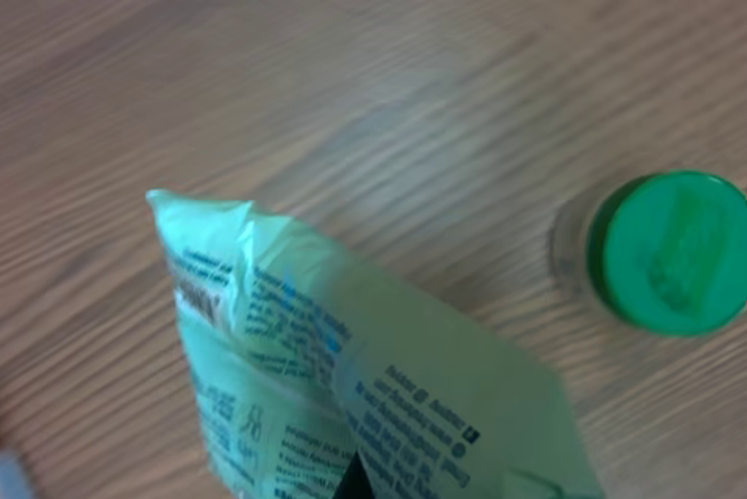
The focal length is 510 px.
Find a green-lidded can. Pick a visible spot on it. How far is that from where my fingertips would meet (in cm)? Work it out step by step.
Where the fingertips would meet: at (439, 466), depth ≈ 9.5 cm
Green-lidded can: at (658, 240), depth ≈ 19.5 cm
Ahead = object depth - fingertip depth = 19.5 - 9.5 = 10.0 cm
Right of the fingertips ≈ 8.4 cm
Down from the fingertips ≈ -5.0 cm
Total distance = sqrt(ahead^2 + right^2 + down^2) = sqrt(10.0^2 + 8.4^2 + (-5.0)^2) = 14.0 cm
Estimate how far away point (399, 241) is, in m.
0.28
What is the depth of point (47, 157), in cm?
26.4
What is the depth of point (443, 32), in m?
0.27
